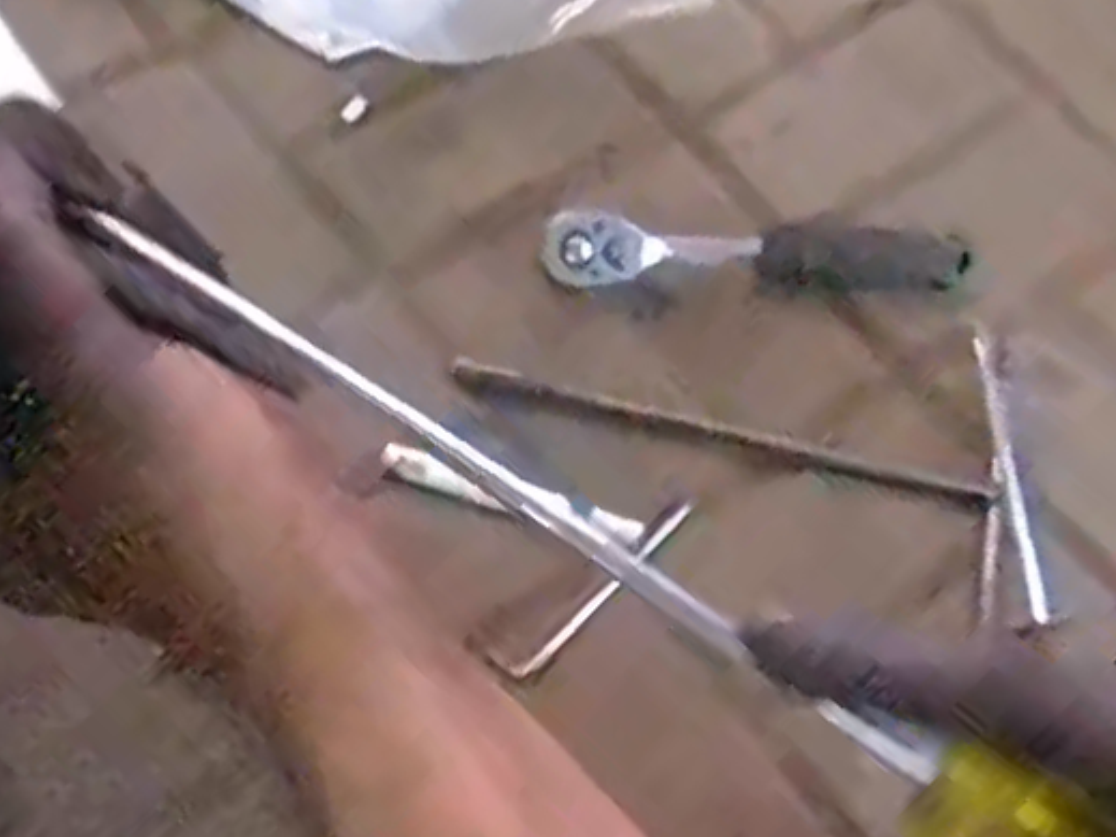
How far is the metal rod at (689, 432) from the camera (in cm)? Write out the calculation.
Opposite edges: (451, 371), (991, 503)
Real span parallel to the image plane ≈ 30.6 cm
Apparent span = √((991 - 451)² + (503 - 371)²) = 556 px
Focal length ≈ 1330 px
Depth = focal length × real span / apparent span = 1330 × 30.6 / 556 = 73.2 cm
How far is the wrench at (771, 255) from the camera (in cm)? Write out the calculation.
Opposite edges: (539, 252), (971, 252)
Real span parallel to the image plane ≈ 25.0 cm
Apparent span = 971 - 539 = 432 px
Depth = focal length × real span / apparent span = 1330 × 25.0 / 432 = 77.0 cm
